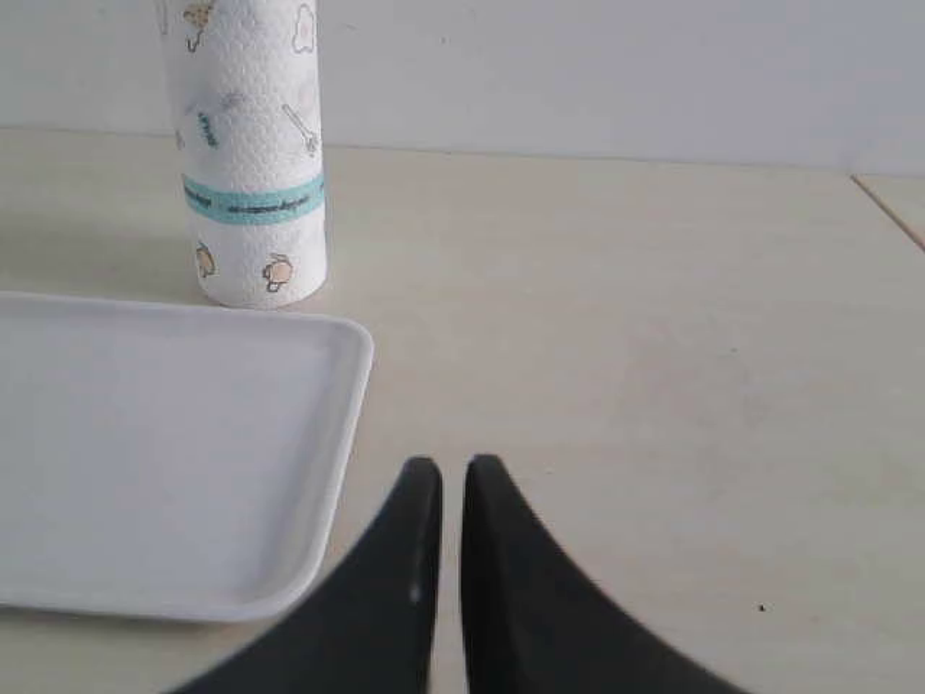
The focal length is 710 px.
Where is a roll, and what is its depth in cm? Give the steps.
Location: (249, 159)
Edge pixels: (180, 156), (320, 149)
Apparent span = √((320 - 180)² + (156 - 149)²) = 140 px
Actual span ≈ 7.7 cm
Depth = focal length × actual span / apparent span = 710 × 7.7 / 140 = 39.0 cm
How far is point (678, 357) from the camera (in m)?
0.43
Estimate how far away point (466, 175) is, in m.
0.63
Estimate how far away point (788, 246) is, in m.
0.55
